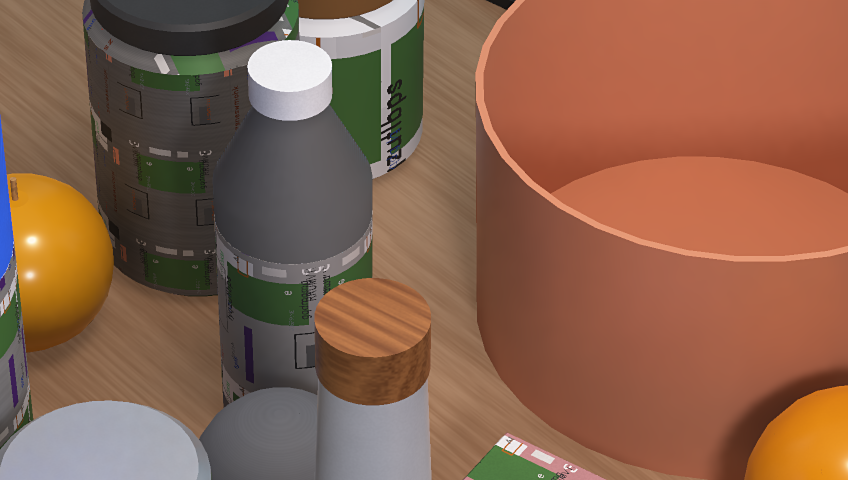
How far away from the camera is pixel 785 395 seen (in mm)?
1099

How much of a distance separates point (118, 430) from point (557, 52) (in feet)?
0.985

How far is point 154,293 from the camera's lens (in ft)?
3.955

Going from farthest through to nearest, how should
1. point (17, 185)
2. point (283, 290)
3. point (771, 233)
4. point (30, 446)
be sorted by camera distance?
point (771, 233)
point (17, 185)
point (283, 290)
point (30, 446)

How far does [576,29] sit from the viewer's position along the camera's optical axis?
120.4 cm

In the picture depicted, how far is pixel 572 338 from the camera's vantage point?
1109mm

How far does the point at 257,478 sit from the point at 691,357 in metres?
0.168

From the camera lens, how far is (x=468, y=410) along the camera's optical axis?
1156 millimetres

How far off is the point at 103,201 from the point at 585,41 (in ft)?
0.684

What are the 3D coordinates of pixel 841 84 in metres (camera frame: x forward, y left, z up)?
(1.223, -0.174, 0.065)

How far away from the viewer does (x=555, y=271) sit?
1.094 metres

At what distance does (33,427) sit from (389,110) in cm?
29.5

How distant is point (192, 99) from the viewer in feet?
3.703

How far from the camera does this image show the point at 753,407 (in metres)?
1.101

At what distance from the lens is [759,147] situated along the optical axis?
126.2 centimetres

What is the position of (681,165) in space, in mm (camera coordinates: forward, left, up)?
(1265, -111, 32)

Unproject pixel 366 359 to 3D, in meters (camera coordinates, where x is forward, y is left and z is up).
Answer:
(0.741, 0.015, -0.030)

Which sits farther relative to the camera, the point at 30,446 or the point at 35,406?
the point at 35,406

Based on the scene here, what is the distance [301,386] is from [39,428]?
145mm

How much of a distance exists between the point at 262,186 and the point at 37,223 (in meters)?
0.125

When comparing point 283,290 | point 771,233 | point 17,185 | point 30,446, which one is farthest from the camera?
point 771,233

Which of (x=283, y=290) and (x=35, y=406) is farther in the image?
(x=35, y=406)
